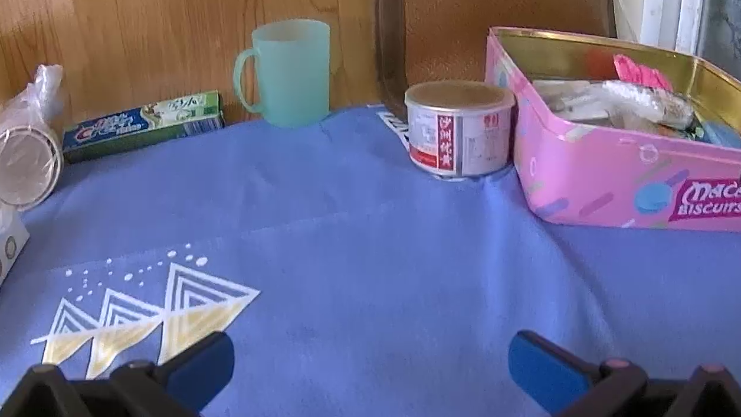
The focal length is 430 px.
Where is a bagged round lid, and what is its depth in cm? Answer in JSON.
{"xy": [22, 163], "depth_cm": 31.9}
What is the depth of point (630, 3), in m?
0.56
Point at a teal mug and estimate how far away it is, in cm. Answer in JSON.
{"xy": [287, 71], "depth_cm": 40.7}
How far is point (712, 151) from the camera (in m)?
0.21
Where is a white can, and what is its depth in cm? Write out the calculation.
Pixel: (458, 129)
Endpoints: (407, 129), (511, 129)
Span in the image = 511 - 407 = 104 px
True span ≈ 7.9 cm
Depth = focal length * true span / span in the image = 430 * 7.9 / 104 = 32.7 cm
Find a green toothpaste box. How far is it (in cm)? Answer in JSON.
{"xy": [146, 125], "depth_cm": 42.2}
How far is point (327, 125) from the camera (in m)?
0.43
